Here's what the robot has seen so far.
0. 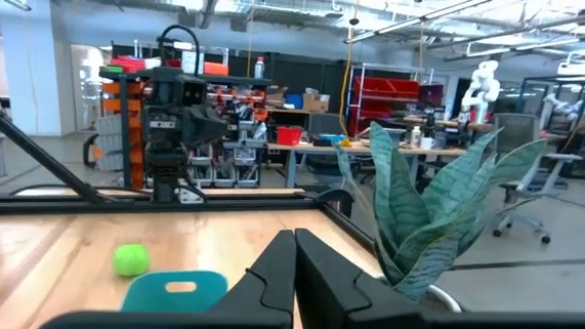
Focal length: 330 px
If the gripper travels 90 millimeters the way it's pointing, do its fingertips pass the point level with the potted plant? No
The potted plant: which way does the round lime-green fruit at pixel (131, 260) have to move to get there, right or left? right
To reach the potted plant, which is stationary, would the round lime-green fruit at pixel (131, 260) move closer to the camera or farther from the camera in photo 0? closer
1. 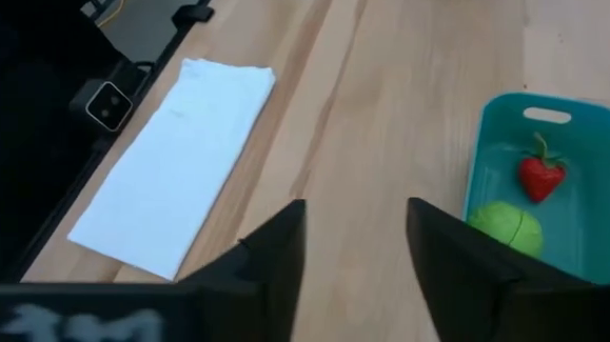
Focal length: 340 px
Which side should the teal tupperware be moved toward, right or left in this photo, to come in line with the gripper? left
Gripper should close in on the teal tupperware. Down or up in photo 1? down
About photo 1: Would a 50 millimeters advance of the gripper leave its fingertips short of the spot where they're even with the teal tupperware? Yes
